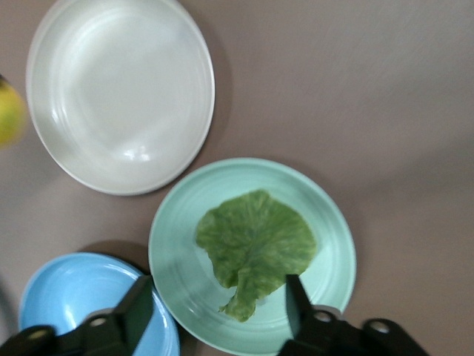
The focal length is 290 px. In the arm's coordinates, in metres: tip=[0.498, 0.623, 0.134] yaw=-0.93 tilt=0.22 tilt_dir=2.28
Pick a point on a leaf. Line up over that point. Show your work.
Leaf: at (257, 241)
Spot straight below the gripper: (253, 224)
Offset right in the picture: about 0.004 m
Offset up in the picture: about -0.016 m
Picture right, in the arm's axes = (cos(yaw), sin(yaw)) = (cos(-0.93), sin(-0.93)) = (0.598, -0.802)
Picture up, in the arm's axes = (-sin(yaw), cos(yaw)) = (0.802, 0.598)
Move = offset right * picture right + offset up * picture up = 0.004 * (0.598, -0.802) + (-0.016) * (0.802, 0.598) = (-0.010, -0.013) m
New position = tip + move = (0.498, 0.623) + (-0.010, -0.013) = (0.488, 0.610) m
Distance to move = sqrt((-0.010)^2 + (-0.013)^2) = 0.016 m
Already lined up (within 0.02 m)? 0.016 < 0.02, so yes
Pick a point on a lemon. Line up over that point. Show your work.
Lemon: at (12, 104)
Spot straight below the gripper: (253, 224)
Offset right in the picture: about -0.232 m
Offset up in the picture: about 0.119 m
Picture right, in the arm's axes = (cos(yaw), sin(yaw)) = (cos(-0.93), sin(-0.93)) = (0.598, -0.802)
Picture up, in the arm's axes = (-sin(yaw), cos(yaw)) = (0.802, 0.598)
Move = offset right * picture right + offset up * picture up = -0.232 * (0.598, -0.802) + 0.119 * (0.802, 0.598) = (-0.043, 0.257) m
New position = tip + move = (0.498, 0.623) + (-0.043, 0.257) = (0.455, 0.880) m
Distance to move = sqrt((-0.043)^2 + 0.257^2) = 0.261 m
Already lined up (within 0.02 m)? 0.261 >= 0.02, so no
